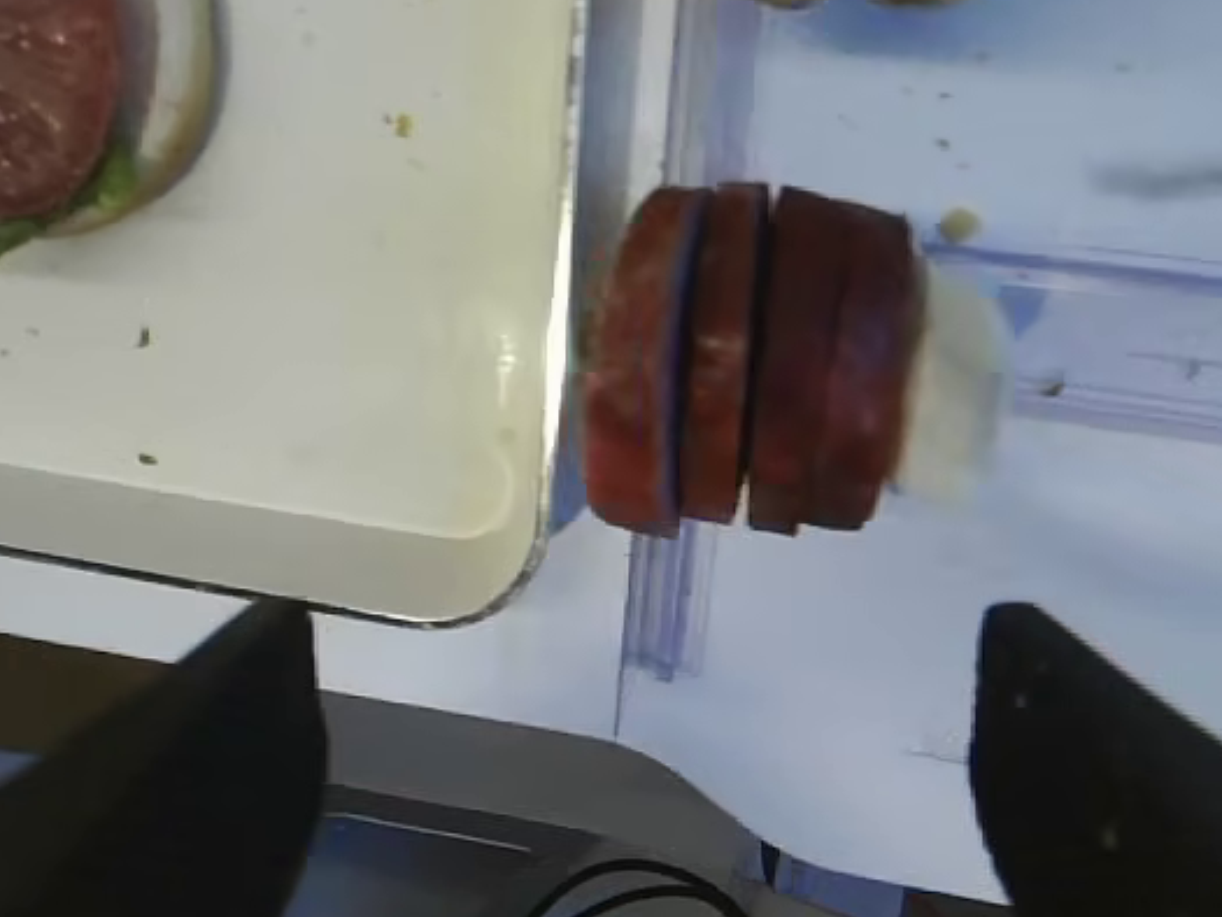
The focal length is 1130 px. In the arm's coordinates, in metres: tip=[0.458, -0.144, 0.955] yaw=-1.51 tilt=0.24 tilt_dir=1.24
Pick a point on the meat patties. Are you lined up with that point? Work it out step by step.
Meat patties: pixel (720, 361)
Spot straight below the gripper: (739, 453)
Offset right in the picture: about -0.004 m
Offset up in the picture: about 0.016 m
Picture right, in the arm's axes = (cos(yaw), sin(yaw)) = (cos(-1.51), sin(-1.51)) = (0.061, -0.998)
Picture up, in the arm's axes = (-sin(yaw), cos(yaw)) = (0.998, 0.061)
Move = offset right * picture right + offset up * picture up = -0.004 * (0.061, -0.998) + 0.016 * (0.998, 0.061) = (0.016, 0.005) m
Target = tip + move = (0.458, -0.144) + (0.016, 0.005) = (0.474, -0.139) m
Length of the move = sqrt(0.016^2 + 0.005^2) = 0.017 m
Lined up (within 0.02 m)? 0.017 < 0.02, so yes
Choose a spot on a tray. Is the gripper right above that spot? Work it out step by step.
Tray: pixel (320, 527)
Spot straight below the gripper: (739, 453)
Offset right in the picture: about -0.106 m
Offset up in the picture: about -0.047 m
Picture right, in the arm's axes = (cos(yaw), sin(yaw)) = (cos(-1.51), sin(-1.51)) = (0.061, -0.998)
Picture up, in the arm's axes = (-sin(yaw), cos(yaw)) = (0.998, 0.061)
Move = offset right * picture right + offset up * picture up = -0.106 * (0.061, -0.998) + (-0.047) * (0.998, 0.061) = (-0.053, 0.103) m
Target = tip + move = (0.458, -0.144) + (-0.053, 0.103) = (0.405, -0.041) m
Length of the move = sqrt((-0.053)^2 + 0.103^2) = 0.116 m
Lined up (within 0.02 m)? 0.116 >= 0.02, so no
